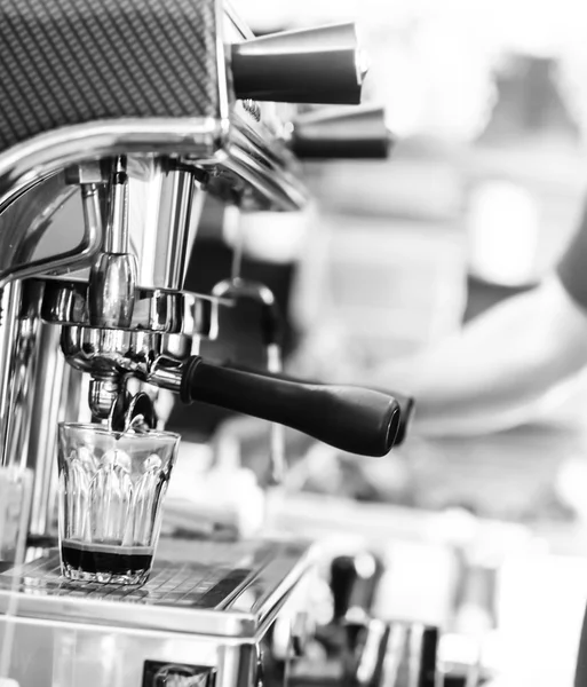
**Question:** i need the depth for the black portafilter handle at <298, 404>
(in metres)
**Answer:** The camera is 0.814 m from the black portafilter handle at <298, 404>.

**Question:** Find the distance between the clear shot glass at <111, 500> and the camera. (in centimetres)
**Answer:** Looks like 82.5 cm.

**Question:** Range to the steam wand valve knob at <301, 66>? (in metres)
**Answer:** 0.770 m.

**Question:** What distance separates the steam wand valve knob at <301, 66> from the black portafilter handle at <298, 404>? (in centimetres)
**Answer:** Roughly 17.7 cm in a straight line.

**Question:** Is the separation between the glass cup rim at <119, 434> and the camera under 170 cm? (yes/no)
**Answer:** yes

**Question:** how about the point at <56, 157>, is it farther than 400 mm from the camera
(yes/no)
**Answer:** yes

